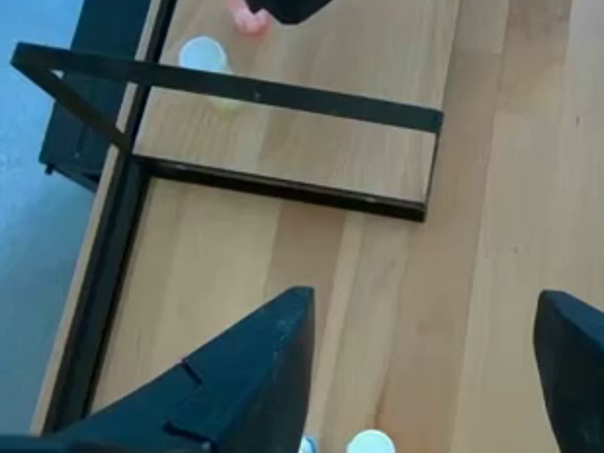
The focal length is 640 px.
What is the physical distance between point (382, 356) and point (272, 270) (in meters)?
0.097

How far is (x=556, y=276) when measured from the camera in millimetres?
424

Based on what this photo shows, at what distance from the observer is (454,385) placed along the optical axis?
41.7 cm

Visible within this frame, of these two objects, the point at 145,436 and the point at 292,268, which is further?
the point at 292,268

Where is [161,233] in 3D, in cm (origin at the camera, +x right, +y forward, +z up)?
(-9.9, 46.8, -0.5)

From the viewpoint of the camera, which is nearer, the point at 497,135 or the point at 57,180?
the point at 497,135

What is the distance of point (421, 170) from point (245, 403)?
1.169 feet

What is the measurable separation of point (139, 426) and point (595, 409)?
56mm

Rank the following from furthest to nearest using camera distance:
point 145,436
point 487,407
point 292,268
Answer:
point 292,268, point 487,407, point 145,436

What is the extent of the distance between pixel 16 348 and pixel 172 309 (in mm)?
927

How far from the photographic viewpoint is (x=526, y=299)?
0.424 m

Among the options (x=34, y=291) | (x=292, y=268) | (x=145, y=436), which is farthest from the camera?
(x=34, y=291)

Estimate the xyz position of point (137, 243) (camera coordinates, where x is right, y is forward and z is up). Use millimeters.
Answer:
(-116, 469, -11)

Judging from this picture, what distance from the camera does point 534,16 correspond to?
0.472 meters

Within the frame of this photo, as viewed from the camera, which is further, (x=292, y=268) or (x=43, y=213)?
(x=43, y=213)

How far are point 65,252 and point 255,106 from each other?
3.164ft

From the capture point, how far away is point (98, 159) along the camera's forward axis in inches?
35.40

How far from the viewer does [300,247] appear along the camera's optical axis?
1.492 feet

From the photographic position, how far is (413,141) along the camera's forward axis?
1.358 feet

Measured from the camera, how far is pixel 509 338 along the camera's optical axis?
0.419 metres

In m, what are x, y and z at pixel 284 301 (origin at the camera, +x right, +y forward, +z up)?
(-0.002, 0.099, -0.011)

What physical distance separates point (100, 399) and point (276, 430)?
402mm

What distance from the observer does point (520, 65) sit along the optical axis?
0.464 m
